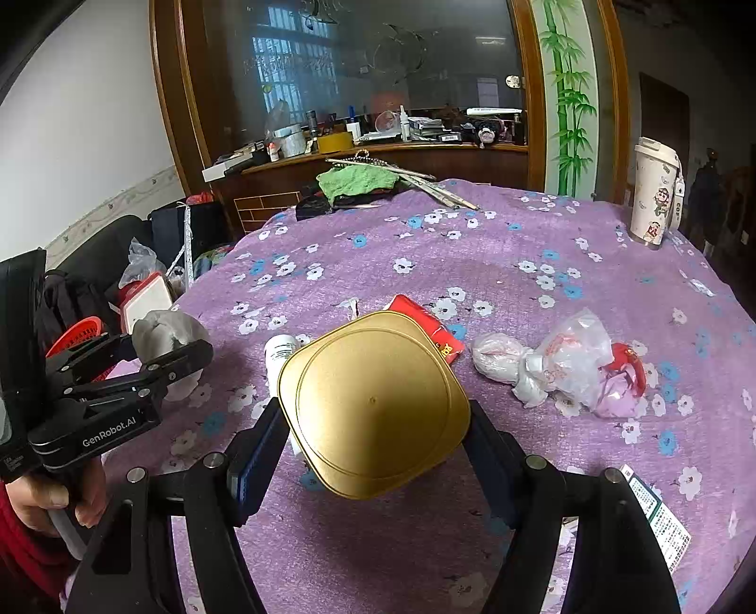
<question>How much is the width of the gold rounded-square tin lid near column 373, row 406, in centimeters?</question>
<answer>6.1 centimeters</answer>
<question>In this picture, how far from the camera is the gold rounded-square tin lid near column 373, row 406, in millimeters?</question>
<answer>98 millimeters</answer>
